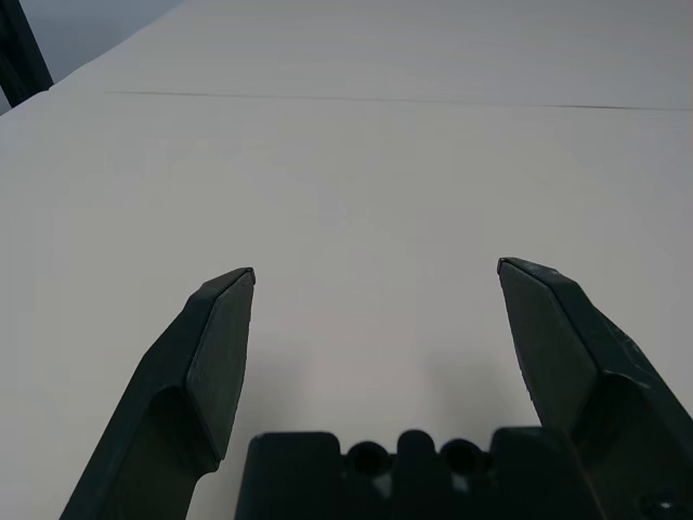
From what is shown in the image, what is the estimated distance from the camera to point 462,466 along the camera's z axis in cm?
6.7

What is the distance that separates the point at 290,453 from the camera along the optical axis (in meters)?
0.065

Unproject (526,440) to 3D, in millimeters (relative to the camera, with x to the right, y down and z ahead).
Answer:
(27, 27, 65)

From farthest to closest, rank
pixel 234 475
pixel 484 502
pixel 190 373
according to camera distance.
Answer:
pixel 234 475
pixel 190 373
pixel 484 502

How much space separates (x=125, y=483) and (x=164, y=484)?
1.3 centimetres

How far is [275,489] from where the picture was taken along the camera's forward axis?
0.061 meters

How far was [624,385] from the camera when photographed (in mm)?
74

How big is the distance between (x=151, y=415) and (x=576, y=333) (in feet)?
0.264

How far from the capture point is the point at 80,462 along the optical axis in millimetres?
151

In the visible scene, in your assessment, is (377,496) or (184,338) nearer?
(377,496)

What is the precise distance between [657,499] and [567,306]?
1.46 inches

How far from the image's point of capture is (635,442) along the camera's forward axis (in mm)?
72

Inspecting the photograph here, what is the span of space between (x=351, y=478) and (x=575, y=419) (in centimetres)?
4.8

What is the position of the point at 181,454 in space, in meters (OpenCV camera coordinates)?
(-0.032, 0.037, 0.082)

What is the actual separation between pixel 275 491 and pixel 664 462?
59mm

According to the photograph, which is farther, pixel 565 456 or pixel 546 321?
pixel 546 321

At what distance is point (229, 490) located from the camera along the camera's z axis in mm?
146

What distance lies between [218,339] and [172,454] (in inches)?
0.97

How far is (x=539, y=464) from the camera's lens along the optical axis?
0.061 m

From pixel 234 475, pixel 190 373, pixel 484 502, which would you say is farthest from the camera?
pixel 234 475

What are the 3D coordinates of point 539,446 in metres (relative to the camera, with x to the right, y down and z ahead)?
(0.029, 0.028, 0.064)

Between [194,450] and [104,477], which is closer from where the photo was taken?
[104,477]

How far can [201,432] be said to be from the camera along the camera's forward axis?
0.083m
